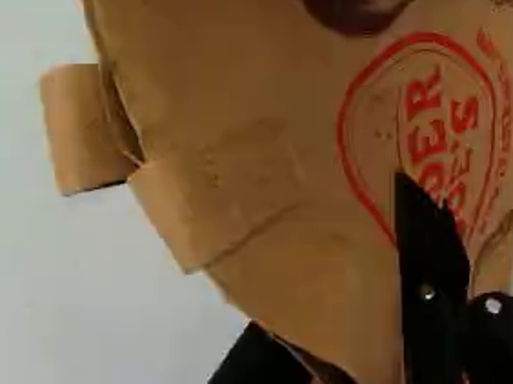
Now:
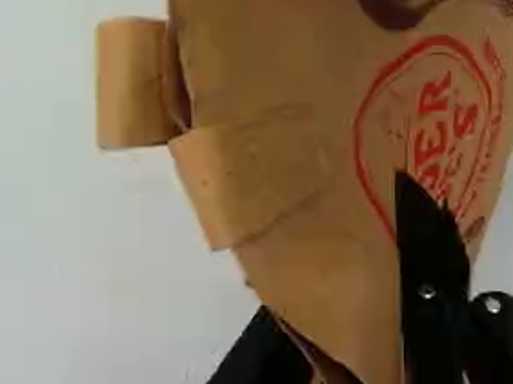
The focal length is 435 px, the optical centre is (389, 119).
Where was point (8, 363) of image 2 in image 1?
out of view
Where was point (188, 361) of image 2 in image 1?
out of view
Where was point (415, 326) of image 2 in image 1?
on the gripper
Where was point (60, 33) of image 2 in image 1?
out of view
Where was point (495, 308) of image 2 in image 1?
on the gripper
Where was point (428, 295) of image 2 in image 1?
on the gripper
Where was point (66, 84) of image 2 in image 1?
out of view
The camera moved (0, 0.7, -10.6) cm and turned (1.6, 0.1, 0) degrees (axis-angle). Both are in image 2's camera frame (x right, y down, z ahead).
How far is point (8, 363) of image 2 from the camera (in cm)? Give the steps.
In image 1: out of view, so can't triangulate
Depth by eye ≈ 49.9 cm
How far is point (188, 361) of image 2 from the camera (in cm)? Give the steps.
In image 1: out of view, so can't triangulate
Depth by eye ≈ 50.3 cm
